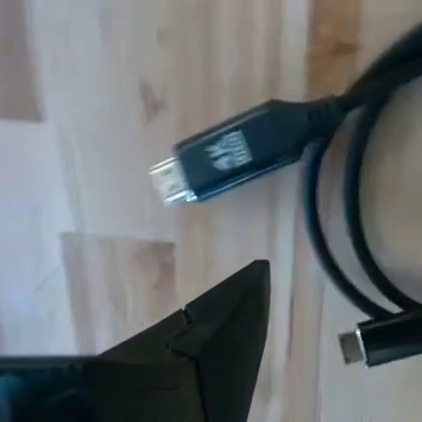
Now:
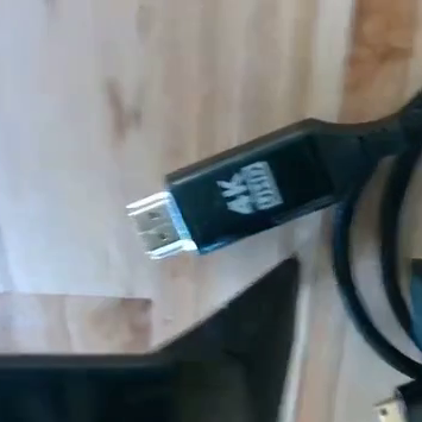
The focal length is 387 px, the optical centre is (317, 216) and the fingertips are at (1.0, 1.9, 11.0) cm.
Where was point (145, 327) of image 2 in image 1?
[170, 264]
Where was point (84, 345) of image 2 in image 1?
[128, 276]
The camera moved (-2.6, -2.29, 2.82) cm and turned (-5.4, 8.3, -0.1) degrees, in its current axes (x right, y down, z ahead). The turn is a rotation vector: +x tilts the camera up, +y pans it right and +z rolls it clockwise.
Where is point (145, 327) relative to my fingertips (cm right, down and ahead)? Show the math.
Match in image 1: (170, 264)
Lens distortion: small
Without the rotation = (170, 264) rotated by (5.4, -8.3, 0.1) degrees = (103, 229)
Parallax in y = 229 − 327 = -98 px
Pixels from centre = 229 − 216 = 13 px
Depth = (focal length × move down − pixels from centre × move ahead) / parallax = (387 × (-2.29) − 13 × 2.82) / (-98) = (-886.23 − 36.66) / (-98) = -922.89 / (-98) = 9.4 cm
Right of the camera = (x − centre x) × depth / focal length = (145 − 317) × 9.4 / 387 = -4.2 cm
Down from the camera = (y − centre y) × depth / focal length = (327 − 216) × 9.4 / 387 = 2.7 cm
From the fingertips = (right, down, depth) − fingertips = (-4.2, 2.7, 9.4) − (1.0, 1.9, 11.0) = (-5.2, 0.8, -1.6) cm
Between the fingers? no
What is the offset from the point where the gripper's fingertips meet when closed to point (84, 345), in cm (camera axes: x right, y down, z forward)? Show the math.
Match in image 1: (128, 276)
Lens distortion: small
Without the rotation = (128, 276) rotated by (5.4, -8.3, 0.1) degrees = (55, 242)
Parallax in y = 242 − 345 = -103 px
Pixels from centre = 242 − 216 = 26 px
Depth = (focal length × move down − pixels from centre × move ahead) / parallax = (387 × (-2.29) − 26 × 2.82) / (-103) = (-886.23 − 73.32) / (-103) = -959.55 / (-103) = 9.3 cm
Right of the camera = (x − centre x) × depth / focal length = (84 − 317) × 9.3 / 387 = -5.6 cm
Down from the camera = (y − centre y) × depth / focal length = (345 − 216) × 9.3 / 387 = 3.1 cm
From the fingertips = (right, down, depth) − fingertips = (-5.6, 3.1, 9.3) − (1.0, 1.9, 11.0) = (-6.6, 1.2, -1.7) cm
Between the fingers? no
